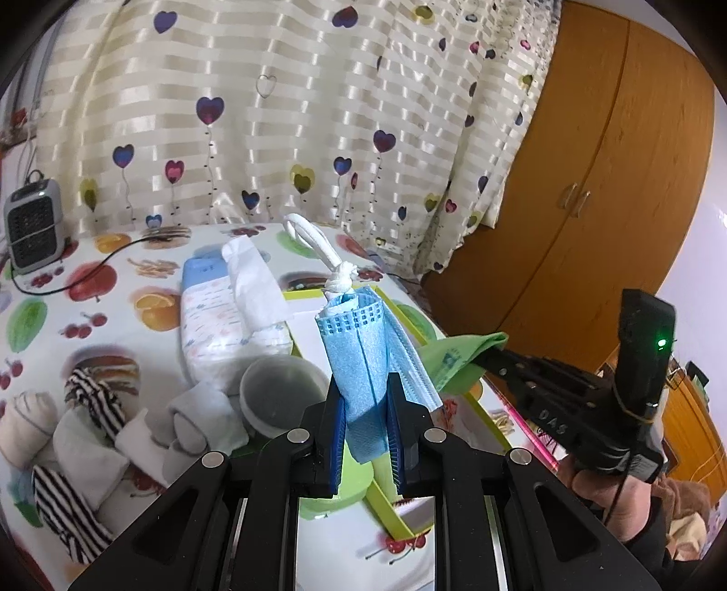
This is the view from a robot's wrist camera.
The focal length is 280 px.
Query: From where this photo was taken, how far away is the spot at pixel <384, 443>?
Result: 10.5 centimetres
Query: How far is the spot at pixel <168, 453> from me, looking through this camera?
Result: 12.1 centimetres
Query: What distance is the spot at pixel <286, 110> from the camera at?
Result: 46.9 centimetres
Query: how far between the spot at pixel <272, 331> and the spot at pixel <323, 352>
Result: 10.1 centimetres
Query: I'd like to know the distance between the spot at pixel <168, 453> and the spot at pixel <488, 155>.
Result: 101.9 centimetres
Query: How far into the scene is the spot at pixel <323, 352>, counting from the camera?
Result: 31.0 centimetres
Query: Compute the depth of the spot at pixel <272, 331> in camera coordinates.
Result: 21.8 centimetres
